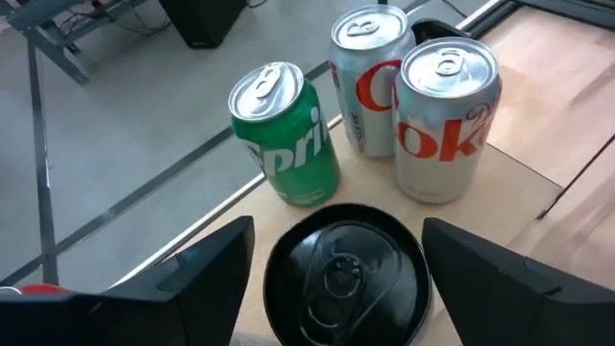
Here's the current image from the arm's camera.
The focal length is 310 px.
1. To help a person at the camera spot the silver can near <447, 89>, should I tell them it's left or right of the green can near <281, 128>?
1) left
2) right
2) right
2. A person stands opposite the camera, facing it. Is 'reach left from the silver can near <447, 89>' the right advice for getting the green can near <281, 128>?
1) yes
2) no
2) no
